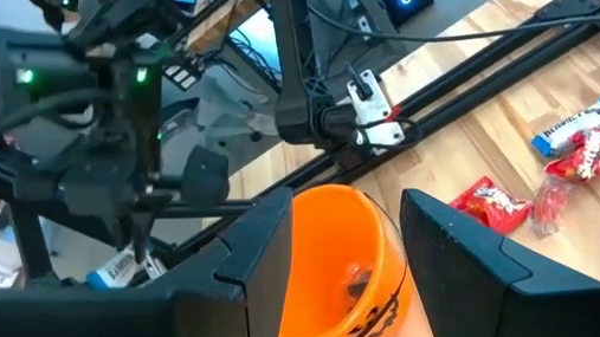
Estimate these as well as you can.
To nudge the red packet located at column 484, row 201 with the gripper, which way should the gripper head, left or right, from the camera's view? right
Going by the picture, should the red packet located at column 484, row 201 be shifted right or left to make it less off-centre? left
